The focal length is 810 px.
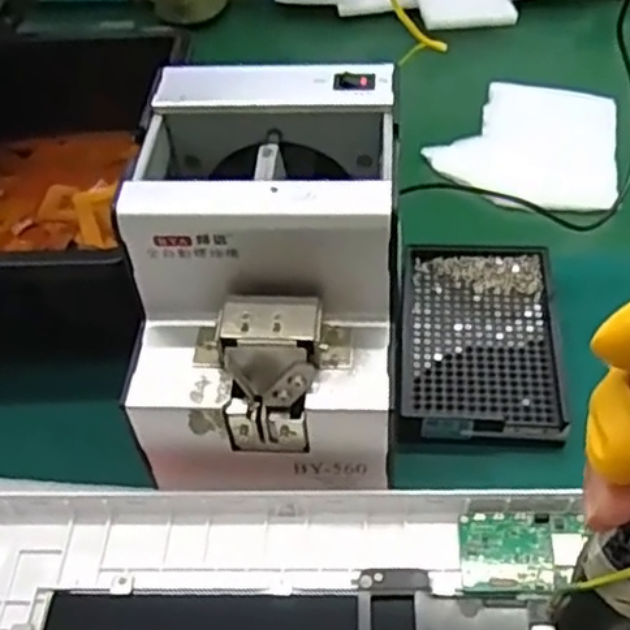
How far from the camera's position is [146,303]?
1.318 ft

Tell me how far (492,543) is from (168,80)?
0.283 metres

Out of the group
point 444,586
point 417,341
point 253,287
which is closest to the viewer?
point 444,586

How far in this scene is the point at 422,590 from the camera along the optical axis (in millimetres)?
358

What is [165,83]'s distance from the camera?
0.430 m

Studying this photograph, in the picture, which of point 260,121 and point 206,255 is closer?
point 206,255

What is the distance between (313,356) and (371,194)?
0.251 ft

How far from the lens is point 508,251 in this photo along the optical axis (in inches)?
20.27

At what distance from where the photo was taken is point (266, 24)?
0.809m

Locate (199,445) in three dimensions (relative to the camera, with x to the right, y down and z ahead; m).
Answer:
(-0.059, 0.068, 0.413)

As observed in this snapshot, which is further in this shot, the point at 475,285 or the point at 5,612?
the point at 475,285

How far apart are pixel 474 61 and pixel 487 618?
61.2cm

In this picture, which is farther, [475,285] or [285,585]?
[475,285]

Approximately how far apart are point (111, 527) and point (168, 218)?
15.6 centimetres

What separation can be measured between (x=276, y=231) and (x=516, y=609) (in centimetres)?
19.9

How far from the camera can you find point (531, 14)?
807mm

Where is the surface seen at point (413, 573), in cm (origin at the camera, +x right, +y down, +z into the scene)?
(4.6, 12.0, 36.5)

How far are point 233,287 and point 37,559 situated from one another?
16.4 centimetres

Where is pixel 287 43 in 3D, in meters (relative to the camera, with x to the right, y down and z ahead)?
(-0.026, -0.257, 0.809)

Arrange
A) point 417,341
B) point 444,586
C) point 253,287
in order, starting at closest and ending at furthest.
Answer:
point 444,586, point 253,287, point 417,341

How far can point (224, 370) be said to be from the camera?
1.238 feet

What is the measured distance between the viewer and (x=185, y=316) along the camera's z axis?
1.334ft

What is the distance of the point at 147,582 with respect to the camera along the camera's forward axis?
1.234 feet
